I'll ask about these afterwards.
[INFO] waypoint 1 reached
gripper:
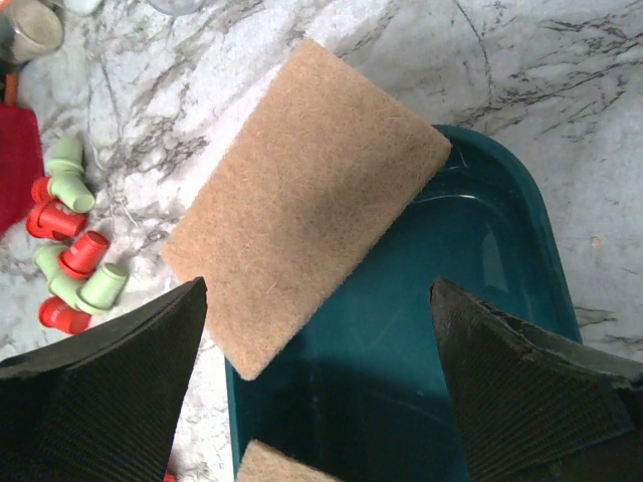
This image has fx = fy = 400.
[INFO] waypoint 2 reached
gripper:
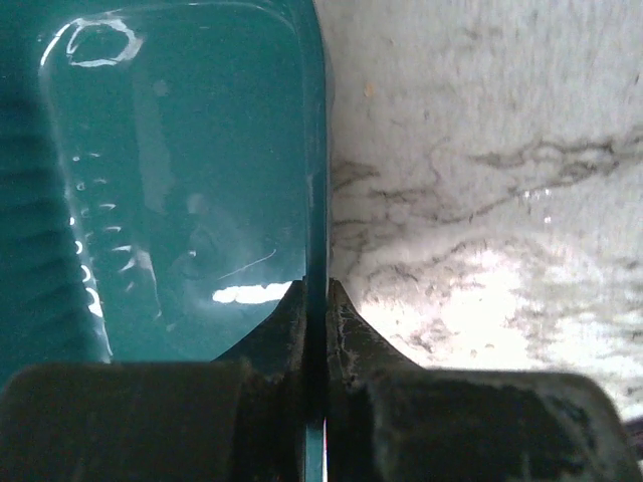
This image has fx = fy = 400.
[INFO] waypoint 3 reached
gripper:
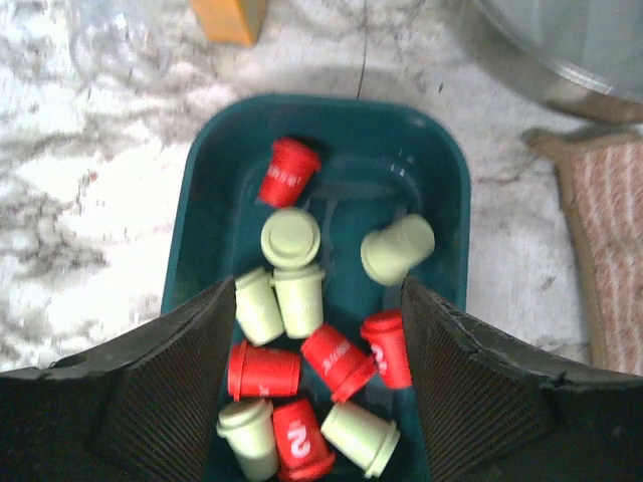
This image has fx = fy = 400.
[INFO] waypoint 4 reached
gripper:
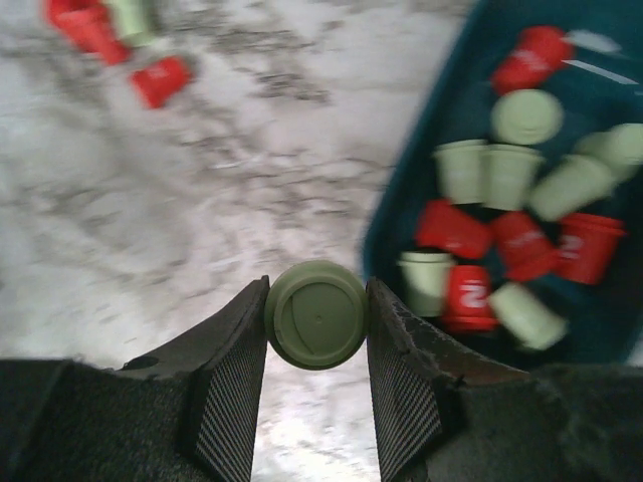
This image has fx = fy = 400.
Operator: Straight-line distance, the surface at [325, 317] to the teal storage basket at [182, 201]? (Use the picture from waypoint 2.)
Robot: 12.3 cm
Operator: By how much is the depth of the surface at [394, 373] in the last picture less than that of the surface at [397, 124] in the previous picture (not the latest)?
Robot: 15.6 cm
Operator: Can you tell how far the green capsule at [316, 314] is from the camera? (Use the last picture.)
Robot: 12.8 cm
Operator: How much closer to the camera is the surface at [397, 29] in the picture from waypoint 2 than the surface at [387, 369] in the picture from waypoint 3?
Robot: 8.4 cm
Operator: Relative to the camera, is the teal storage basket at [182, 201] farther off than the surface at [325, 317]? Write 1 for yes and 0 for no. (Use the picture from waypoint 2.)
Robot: 1
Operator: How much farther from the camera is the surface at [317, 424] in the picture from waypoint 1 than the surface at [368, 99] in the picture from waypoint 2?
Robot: 7.6 cm
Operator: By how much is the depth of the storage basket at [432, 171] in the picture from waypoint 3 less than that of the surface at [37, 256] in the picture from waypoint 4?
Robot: 9.6 cm
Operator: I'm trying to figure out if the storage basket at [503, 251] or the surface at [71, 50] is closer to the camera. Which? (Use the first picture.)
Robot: The storage basket at [503, 251]
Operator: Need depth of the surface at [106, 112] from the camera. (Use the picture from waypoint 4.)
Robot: 35.4 cm
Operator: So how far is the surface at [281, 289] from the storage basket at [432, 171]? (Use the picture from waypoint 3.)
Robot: 12.3 cm
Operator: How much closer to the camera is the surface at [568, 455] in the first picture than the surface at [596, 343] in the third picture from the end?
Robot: 11.1 cm
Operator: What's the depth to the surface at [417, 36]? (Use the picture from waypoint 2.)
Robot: 16.0 cm
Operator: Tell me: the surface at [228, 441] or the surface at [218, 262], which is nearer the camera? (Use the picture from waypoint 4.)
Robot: The surface at [228, 441]
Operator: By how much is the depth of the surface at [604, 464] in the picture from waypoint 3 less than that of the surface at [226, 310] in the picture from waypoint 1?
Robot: 15.9 cm
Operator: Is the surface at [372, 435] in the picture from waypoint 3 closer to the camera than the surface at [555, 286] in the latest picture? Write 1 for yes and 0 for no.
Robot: 1
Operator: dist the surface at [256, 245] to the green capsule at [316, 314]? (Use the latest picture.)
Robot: 20.0 cm
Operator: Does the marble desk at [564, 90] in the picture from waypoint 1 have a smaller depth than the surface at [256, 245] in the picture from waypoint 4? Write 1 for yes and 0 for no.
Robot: 1
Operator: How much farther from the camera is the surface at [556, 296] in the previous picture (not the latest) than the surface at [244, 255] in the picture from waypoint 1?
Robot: 7.0 cm
